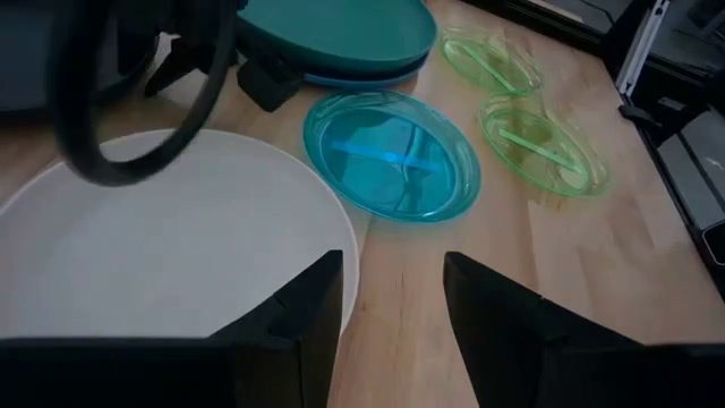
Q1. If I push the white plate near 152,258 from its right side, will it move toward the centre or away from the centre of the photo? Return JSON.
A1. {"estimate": "away from the centre"}

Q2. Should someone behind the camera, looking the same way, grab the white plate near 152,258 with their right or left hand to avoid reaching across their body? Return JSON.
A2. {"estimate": "left"}

